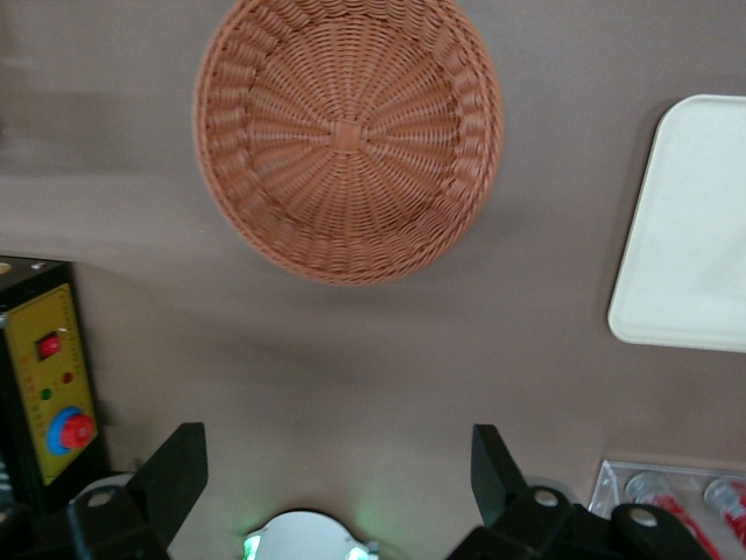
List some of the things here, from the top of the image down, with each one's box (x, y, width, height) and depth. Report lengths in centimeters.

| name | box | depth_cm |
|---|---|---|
| round wicker basket | [196, 0, 308, 285] | 46.6 |
| white plastic tray | [608, 96, 138, 256] | 50.1 |
| black yellow control box | [0, 257, 108, 257] | 54.0 |
| red soda can | [626, 473, 97, 87] | 58.0 |

